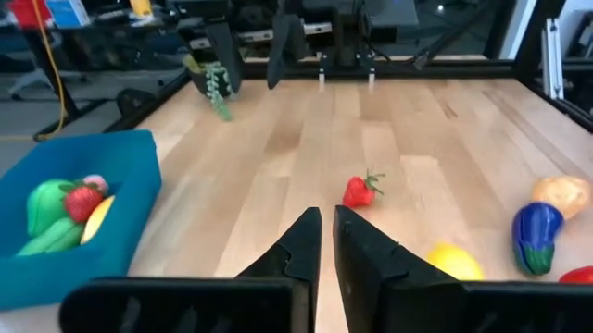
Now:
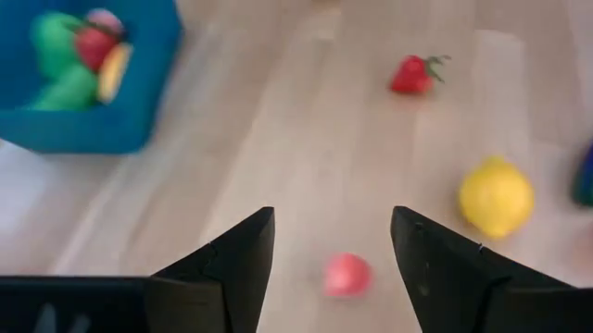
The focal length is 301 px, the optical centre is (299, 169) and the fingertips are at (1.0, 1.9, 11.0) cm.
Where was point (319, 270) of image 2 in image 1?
out of view
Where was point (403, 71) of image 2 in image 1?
[349, 189]
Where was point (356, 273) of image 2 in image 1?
out of view
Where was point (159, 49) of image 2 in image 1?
[141, 195]
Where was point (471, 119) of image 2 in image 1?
[415, 219]
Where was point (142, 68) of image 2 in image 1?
[123, 210]
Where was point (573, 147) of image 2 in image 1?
[505, 228]
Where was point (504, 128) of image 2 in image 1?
[445, 221]
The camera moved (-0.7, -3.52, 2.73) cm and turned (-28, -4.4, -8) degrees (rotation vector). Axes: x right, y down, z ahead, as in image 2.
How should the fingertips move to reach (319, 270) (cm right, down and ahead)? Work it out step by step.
Same point in image 1: out of view, so can't triangulate
Depth ≈ 20.8 cm
Right of the camera = (x - centre x) · depth / focal length = (319 - 299) · 20.8 / 301 = 1.4 cm
Down from the camera = (y - centre y) · depth / focal length = (270 - 169) · 20.8 / 301 = 7.0 cm
From the fingertips = (right, down, depth) - fingertips = (1.4, 7.0, 20.8) - (1.0, 1.9, 11.0) = (0.4, 5.1, 9.8) cm
Between the fingers? no
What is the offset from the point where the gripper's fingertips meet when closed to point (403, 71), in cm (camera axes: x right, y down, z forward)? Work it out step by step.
Same point in image 1: (349, 189)
Lens distortion: small
Without the rotation = (349, 189) rotated by (28, 4.4, 8) degrees = (387, 43)
Disparity in y = 43 - 71 = -28 px
Pixels from centre = 43 - 169 = -126 px
Depth = (focal length · move down - pixels from centre · move ahead) / disparity = (301 · (-3.52) - (-126) · 2.73) / (-28) = (-1059.52 - (-343.98)) / (-28) = -715.54 / (-28) = 25.6 cm
Right of the camera = (x - centre x) · depth / focal length = (403 - 299) · 25.6 / 301 = 8.8 cm
Down from the camera = (y - centre y) · depth / focal length = (71 - 169) · 25.6 / 301 = -8.3 cm
From the fingertips = (right, down, depth) - fingertips = (8.8, -8.3, 25.6) - (1.0, 1.9, 11.0) = (7.8, -10.2, 14.6) cm
Between the fingers? no
